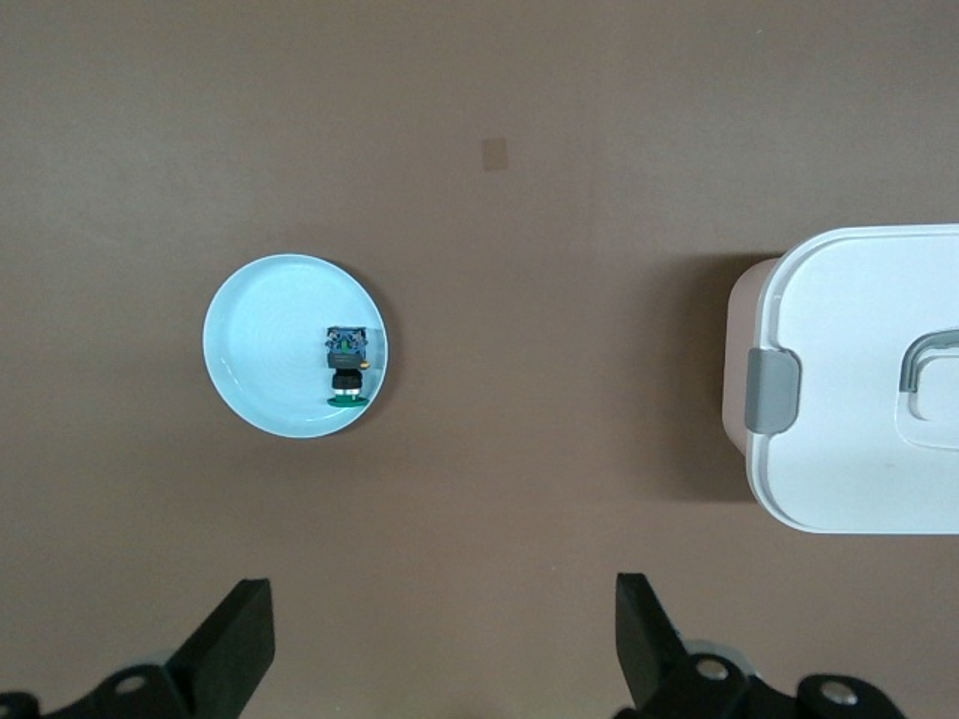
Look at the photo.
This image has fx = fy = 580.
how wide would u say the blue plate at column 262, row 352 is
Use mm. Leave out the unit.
187

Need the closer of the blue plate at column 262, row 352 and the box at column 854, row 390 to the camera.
box

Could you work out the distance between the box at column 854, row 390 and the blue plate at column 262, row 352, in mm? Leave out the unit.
531

